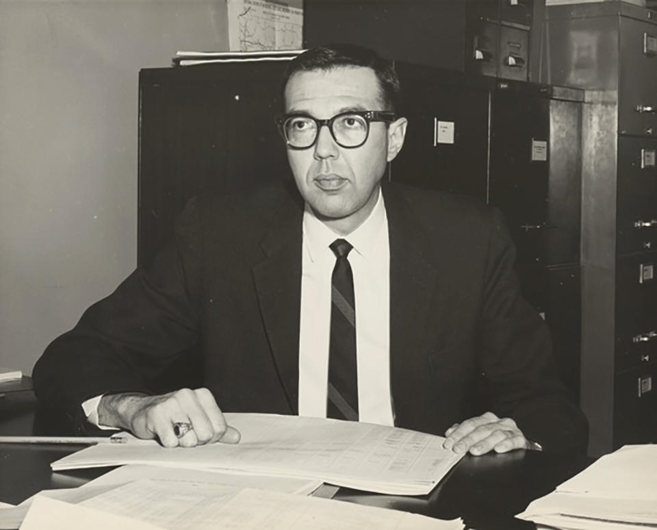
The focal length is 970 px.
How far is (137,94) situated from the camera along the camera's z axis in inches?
105

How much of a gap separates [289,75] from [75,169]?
2.72 ft

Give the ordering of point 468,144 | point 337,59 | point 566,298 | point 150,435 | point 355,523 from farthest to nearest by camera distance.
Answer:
1. point 566,298
2. point 468,144
3. point 337,59
4. point 150,435
5. point 355,523

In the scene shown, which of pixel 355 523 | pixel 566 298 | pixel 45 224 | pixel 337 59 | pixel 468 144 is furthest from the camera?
pixel 566 298

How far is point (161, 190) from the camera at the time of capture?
8.32 ft

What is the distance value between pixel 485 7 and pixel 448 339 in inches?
59.2

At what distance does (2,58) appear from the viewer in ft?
7.53

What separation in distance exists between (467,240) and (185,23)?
129cm

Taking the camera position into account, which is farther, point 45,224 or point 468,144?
point 468,144

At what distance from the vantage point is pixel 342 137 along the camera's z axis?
1861 millimetres

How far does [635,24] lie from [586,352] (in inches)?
52.3

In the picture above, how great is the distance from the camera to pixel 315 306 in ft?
6.25

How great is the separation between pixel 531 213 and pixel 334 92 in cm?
164

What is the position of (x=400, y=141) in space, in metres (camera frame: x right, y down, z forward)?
(0.16, -0.27, 2.08)

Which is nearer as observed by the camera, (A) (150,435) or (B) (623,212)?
(A) (150,435)

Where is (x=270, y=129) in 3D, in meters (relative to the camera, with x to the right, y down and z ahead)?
(-0.14, -0.33, 2.37)

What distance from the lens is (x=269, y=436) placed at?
4.47 feet

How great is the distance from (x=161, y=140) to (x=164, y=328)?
0.73 metres

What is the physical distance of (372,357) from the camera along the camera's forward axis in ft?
6.19

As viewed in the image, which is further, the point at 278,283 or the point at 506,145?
the point at 506,145

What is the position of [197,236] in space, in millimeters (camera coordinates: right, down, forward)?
(-273, -59, 2008)

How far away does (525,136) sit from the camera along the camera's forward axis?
3285 millimetres

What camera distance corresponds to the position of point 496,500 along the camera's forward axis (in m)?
1.14
